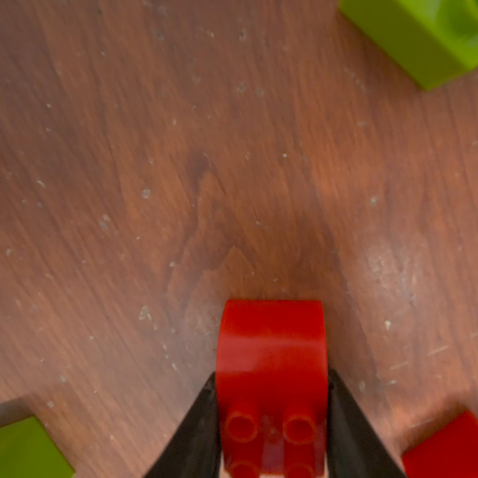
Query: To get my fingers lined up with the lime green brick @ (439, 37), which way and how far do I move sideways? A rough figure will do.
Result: 0.03 metres to the right
